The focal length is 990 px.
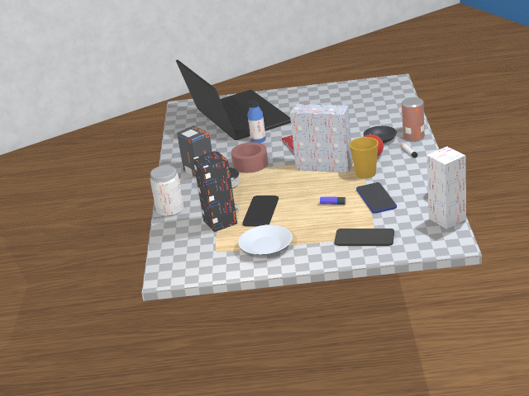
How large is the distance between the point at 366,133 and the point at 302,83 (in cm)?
251.8

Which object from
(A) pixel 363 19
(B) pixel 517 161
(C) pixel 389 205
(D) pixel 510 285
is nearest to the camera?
(C) pixel 389 205

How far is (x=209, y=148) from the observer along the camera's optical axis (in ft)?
9.677

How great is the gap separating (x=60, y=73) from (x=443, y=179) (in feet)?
10.270

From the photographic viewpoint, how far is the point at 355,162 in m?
2.829

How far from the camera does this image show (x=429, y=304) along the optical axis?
3.649m

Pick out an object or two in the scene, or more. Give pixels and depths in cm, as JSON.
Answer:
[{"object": "box", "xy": [215, 190], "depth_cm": 262.9}]

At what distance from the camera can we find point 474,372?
329.6cm

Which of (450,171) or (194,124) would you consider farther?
(194,124)

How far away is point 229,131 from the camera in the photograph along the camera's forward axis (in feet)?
10.358

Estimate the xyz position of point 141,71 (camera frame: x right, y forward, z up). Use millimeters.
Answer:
(-673, 5401, 696)

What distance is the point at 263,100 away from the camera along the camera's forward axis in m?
3.372

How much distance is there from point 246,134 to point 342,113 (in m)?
0.461

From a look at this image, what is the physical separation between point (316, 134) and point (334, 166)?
113mm

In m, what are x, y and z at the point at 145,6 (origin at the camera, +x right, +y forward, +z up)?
(-0.638, 5.261, 1.026)

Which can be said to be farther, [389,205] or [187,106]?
[187,106]

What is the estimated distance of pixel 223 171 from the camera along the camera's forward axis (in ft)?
8.583

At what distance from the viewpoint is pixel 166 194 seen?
108.04 inches
